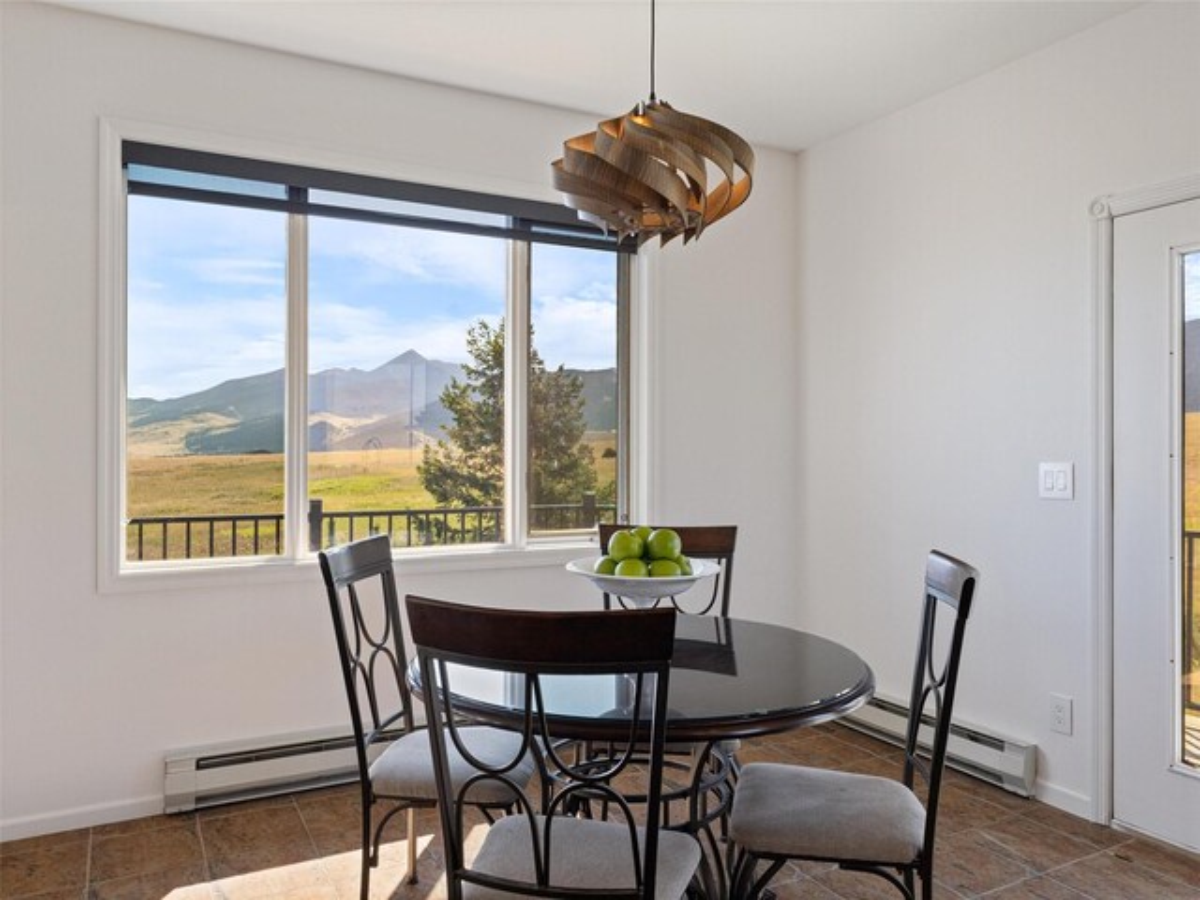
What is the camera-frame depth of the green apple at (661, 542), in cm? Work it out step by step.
Opposite edges: (645, 544), (682, 544)
Real size across the view ≈ 8.5 cm
Size in the image = 682 - 645 = 37 px
Focal length ≈ 870 px
Depth = focal length * real size / size in the image = 870 * 8.5 / 37 = 199.9 cm
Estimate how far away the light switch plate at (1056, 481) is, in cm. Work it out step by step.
Opposite edges: (1056, 461), (1056, 500)
Real size across the view ≈ 13.8 cm
Size in the image = 500 - 461 = 39 px
Depth = focal length * real size / size in the image = 870 * 13.8 / 39 = 307.8 cm
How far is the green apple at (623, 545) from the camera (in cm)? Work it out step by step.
Opposite edges: (607, 545), (644, 545)
Real size across the view ≈ 8.8 cm
Size in the image = 644 - 607 = 37 px
Depth = focal length * real size / size in the image = 870 * 8.8 / 37 = 206.9 cm
